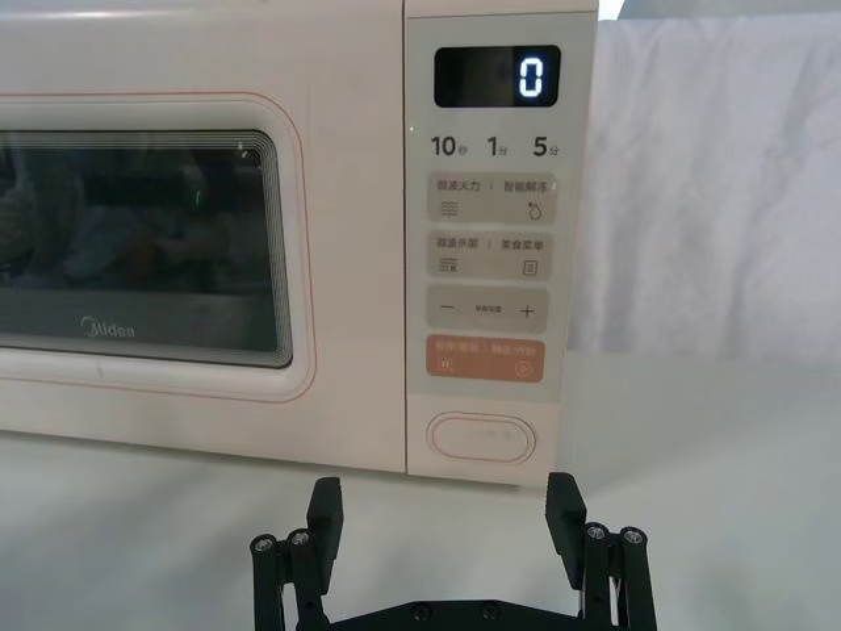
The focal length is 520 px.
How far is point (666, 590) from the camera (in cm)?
23.6
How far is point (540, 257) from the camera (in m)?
0.240
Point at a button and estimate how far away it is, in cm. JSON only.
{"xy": [482, 438], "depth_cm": 27.6}
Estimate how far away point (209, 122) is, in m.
0.247
